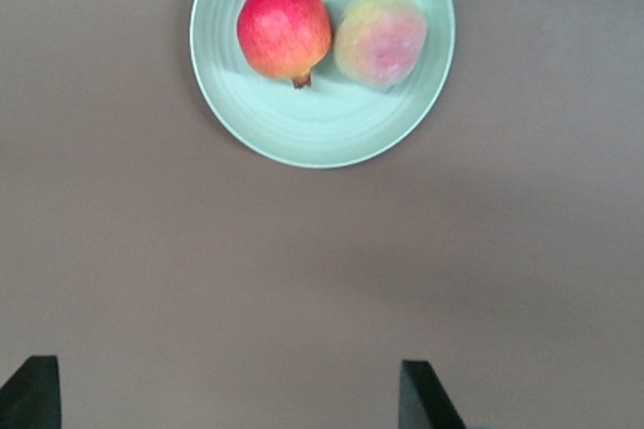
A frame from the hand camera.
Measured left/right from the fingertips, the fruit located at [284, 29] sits 2 cm right.
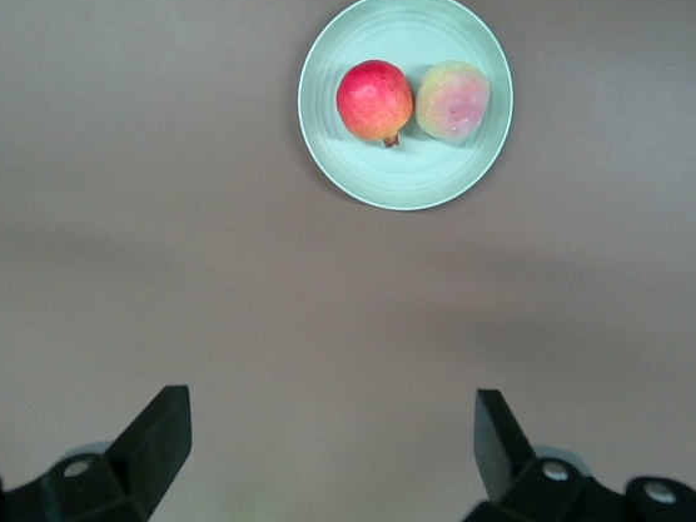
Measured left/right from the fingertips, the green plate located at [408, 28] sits 6 cm right.
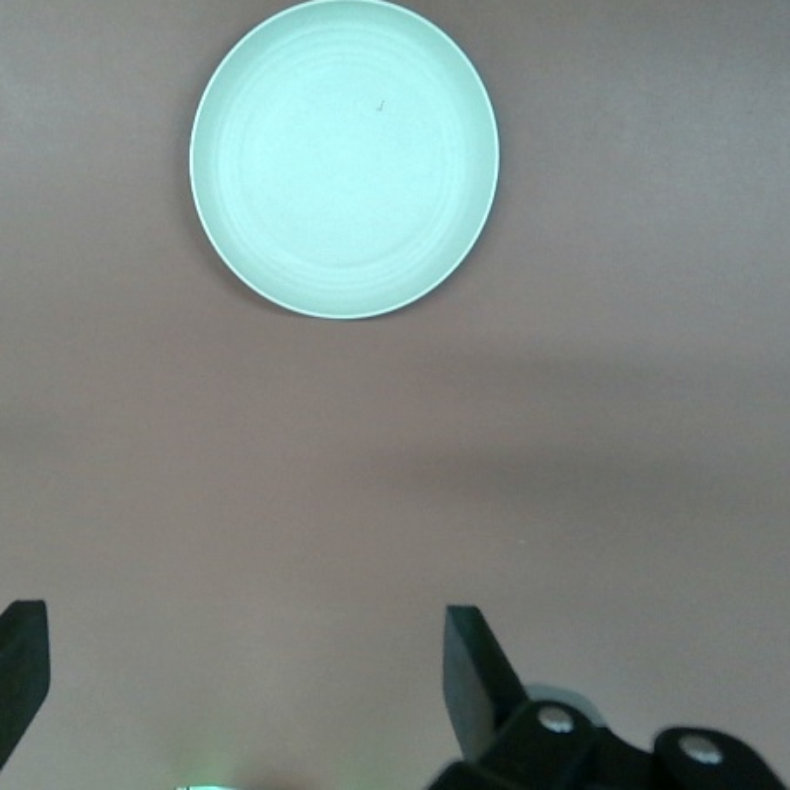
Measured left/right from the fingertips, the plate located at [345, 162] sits 5 cm right.
